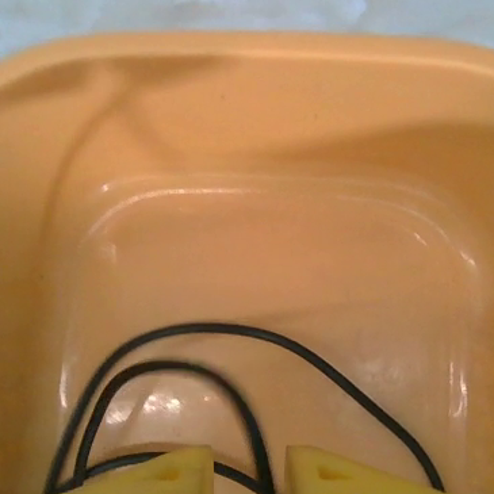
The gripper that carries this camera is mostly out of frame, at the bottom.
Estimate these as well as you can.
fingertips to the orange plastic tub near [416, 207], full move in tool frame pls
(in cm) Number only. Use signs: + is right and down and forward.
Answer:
[+5.2, -1.9, +8.6]
